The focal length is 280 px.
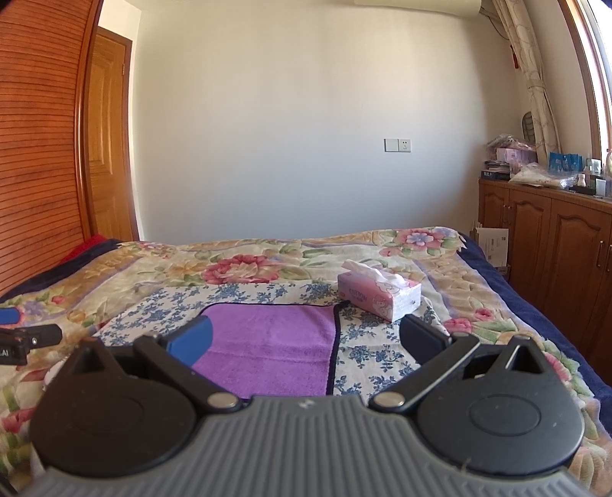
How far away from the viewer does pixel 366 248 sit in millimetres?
978

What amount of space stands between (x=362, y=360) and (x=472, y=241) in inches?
32.53

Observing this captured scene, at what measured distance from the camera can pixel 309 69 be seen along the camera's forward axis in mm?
1568

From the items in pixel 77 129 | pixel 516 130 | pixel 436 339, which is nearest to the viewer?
pixel 436 339

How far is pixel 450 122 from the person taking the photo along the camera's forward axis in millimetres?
1561

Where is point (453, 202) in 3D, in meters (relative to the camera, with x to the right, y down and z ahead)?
(0.978, -0.325, 1.711)

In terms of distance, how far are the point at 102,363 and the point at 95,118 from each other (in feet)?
7.013

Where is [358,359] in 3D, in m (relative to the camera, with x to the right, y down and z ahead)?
(0.076, 0.163, 0.398)

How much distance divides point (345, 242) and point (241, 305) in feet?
1.805

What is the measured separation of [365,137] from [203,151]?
109.2cm

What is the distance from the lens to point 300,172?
1777 millimetres

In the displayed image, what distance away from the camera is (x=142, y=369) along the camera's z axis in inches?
2.93

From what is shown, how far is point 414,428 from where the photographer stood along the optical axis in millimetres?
46

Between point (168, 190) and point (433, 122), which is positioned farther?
point (168, 190)

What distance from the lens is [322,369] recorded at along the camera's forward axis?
0.375m

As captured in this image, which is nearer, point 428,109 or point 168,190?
point 428,109

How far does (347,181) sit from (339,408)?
70.40 inches

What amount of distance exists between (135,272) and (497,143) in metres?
2.052

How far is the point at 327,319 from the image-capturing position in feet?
1.685

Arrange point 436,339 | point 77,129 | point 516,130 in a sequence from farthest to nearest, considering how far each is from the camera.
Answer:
1. point 516,130
2. point 77,129
3. point 436,339

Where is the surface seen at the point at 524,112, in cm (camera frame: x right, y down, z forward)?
(153.4, -97.2, 138.1)

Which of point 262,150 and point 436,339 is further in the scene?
point 262,150

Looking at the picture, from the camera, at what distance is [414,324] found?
0.370ft
